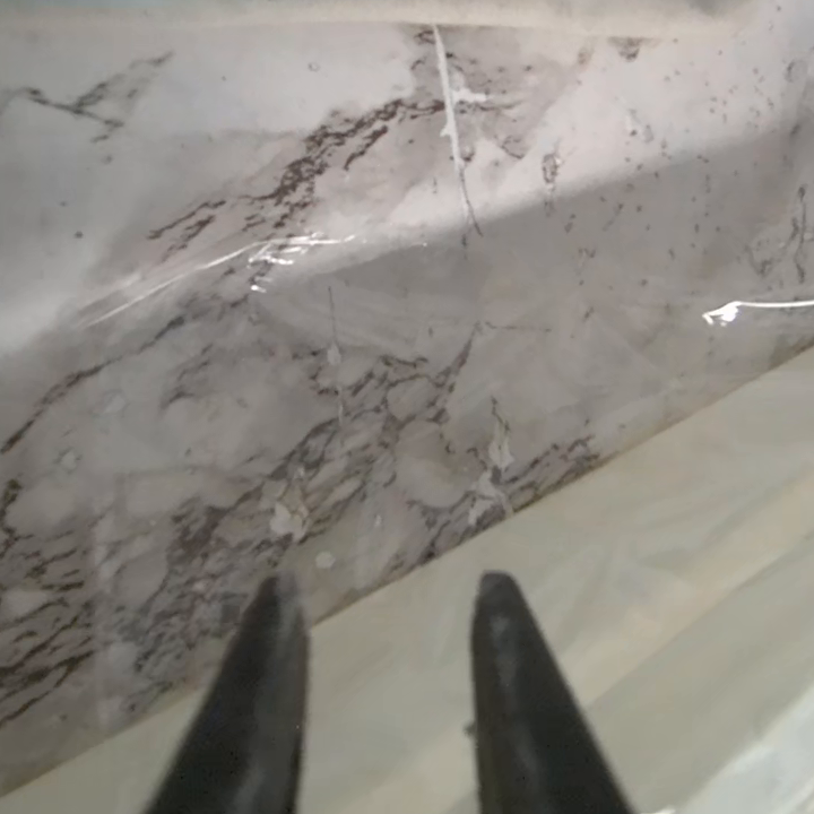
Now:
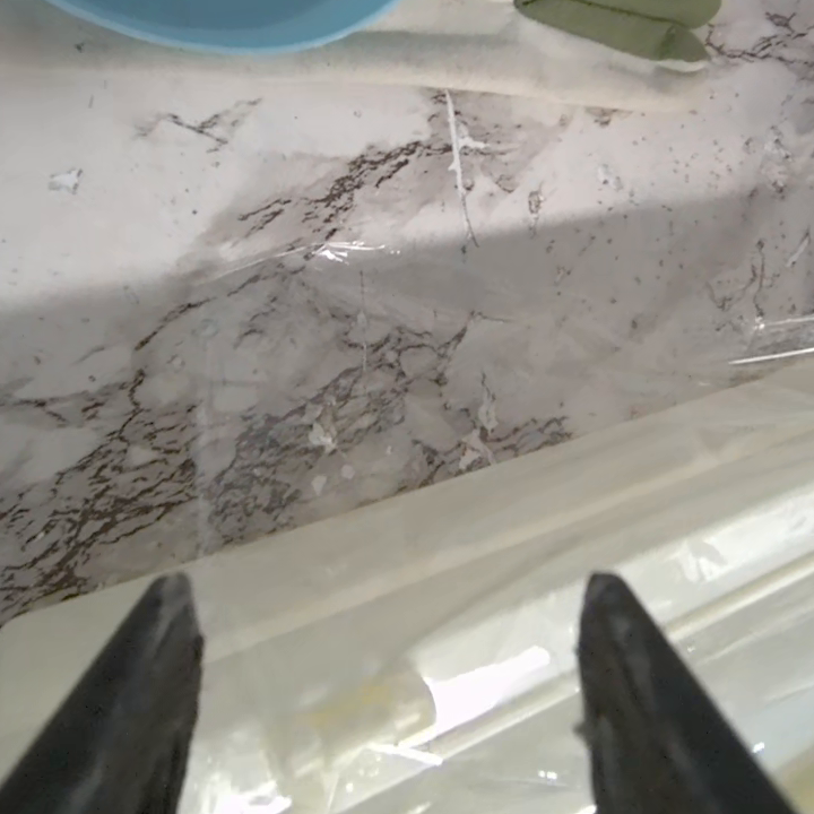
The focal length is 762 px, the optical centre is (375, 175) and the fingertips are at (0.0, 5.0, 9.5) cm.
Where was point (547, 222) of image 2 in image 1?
[566, 192]
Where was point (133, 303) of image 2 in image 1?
out of view
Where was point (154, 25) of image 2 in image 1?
out of view
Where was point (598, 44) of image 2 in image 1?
out of view
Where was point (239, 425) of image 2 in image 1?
[169, 530]
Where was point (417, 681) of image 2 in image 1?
out of view
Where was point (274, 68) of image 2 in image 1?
[184, 9]
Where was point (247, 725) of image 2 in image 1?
out of view
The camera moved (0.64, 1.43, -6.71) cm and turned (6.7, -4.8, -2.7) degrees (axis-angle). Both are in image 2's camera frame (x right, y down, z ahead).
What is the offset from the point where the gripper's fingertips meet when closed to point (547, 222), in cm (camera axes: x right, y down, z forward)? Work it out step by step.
Match in image 1: (566, 192)
Lens distortion: small
Corrected for the turn = (566, 192) rotated by (-6.7, 4.8, 2.7) degrees = (635, 294)
Disparity in x = 635 − 547 = 88 px
Pixels from centre = 635 − 375 = 260 px
Depth = (focal length × move right − pixels from centre × move ahead) / disparity = (762 × 0.64 − 260 × (-6.71)) / 88 = (487.68 − (-1744.6)) / 88 = 2232.28 / 88 = 25.4 cm
Right of the camera = (x − centre x) × depth / focal length = (547 − 375) × 25.4 / 762 = 5.7 cm
Down from the camera = (y − centre y) × depth / focal length = (222 − 175) × 25.4 / 762 = 1.6 cm
Offset = (right, down, depth) − fingertips = (5.7, 1.6, 25.4) − (0.0, 5.0, 9.5) = (5.7, -3.4, 15.9) cm
Between the fingers? no
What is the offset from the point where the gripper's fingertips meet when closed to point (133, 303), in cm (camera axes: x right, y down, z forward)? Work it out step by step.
Match in image 1: out of view, so can't triangulate
Estimated depth ≈ 19.6 cm
Right of the camera ≈ -6.2 cm
Down from the camera ≈ 3.1 cm
Offset = (right, down, depth) − fingertips = (-6.2, 3.1, 19.6) − (0.0, 5.0, 9.5) = (-6.2, -1.9, 10.1) cm
Between the fingers? no
